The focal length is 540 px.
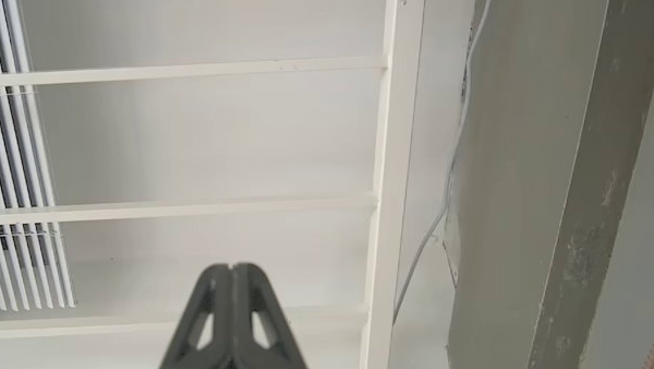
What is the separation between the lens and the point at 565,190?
70.7cm

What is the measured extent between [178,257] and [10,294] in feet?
1.063

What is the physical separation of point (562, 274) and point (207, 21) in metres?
0.663

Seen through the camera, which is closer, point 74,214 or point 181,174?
point 74,214

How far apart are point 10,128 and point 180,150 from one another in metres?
0.306

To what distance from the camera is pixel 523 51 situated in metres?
0.787

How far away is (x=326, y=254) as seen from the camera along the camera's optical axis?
3.595ft

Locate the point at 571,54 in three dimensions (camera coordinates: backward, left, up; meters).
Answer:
(-0.690, -0.273, 0.146)

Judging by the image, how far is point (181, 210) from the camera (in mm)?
761

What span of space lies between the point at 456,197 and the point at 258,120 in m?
0.376

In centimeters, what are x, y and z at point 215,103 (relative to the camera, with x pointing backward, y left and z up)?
(-97.1, 20.1, 14.8)

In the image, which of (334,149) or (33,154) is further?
(334,149)

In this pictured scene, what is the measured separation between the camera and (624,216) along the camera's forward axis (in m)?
0.721

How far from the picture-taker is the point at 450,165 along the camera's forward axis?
39.71 inches

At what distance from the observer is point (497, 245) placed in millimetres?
872

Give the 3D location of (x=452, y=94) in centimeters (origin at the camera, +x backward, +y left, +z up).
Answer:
(-101.9, -21.4, 15.4)

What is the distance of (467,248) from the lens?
0.971 meters

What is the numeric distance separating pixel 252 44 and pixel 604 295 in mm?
650

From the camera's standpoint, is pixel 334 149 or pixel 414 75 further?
pixel 334 149

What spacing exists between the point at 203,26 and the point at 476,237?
0.578m

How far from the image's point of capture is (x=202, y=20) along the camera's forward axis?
0.923 meters
